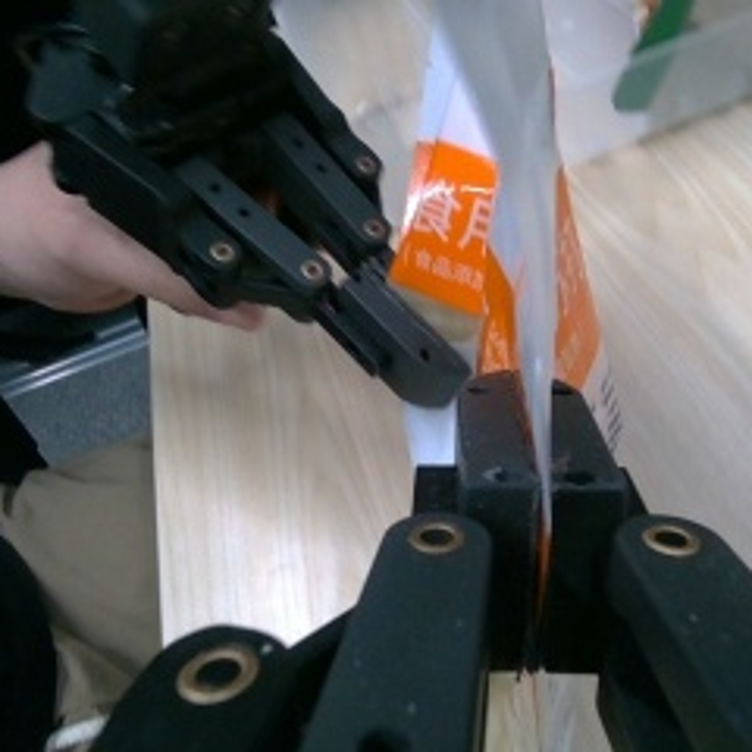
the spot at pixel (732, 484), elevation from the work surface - 0.00 m
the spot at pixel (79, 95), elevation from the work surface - 0.15 m
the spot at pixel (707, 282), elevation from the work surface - 0.00 m
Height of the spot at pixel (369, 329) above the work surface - 0.09 m
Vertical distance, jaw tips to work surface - 0.12 m
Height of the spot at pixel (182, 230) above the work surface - 0.12 m
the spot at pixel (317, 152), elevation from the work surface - 0.11 m
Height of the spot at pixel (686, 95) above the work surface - 0.02 m
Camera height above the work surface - 0.22 m
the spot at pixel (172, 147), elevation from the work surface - 0.13 m
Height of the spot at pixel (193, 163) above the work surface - 0.12 m
